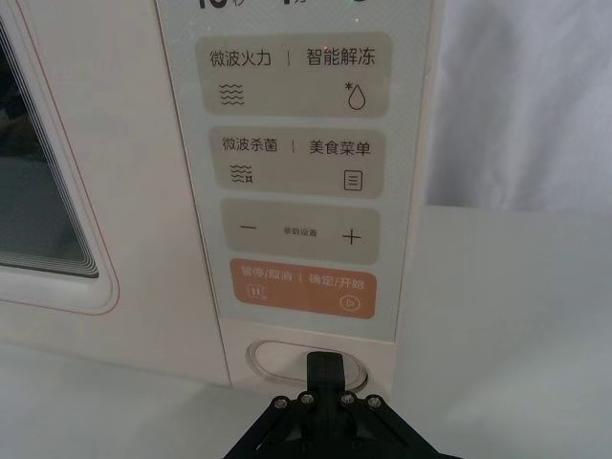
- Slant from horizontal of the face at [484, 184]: 89°
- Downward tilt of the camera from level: 31°
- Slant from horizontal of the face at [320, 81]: 89°
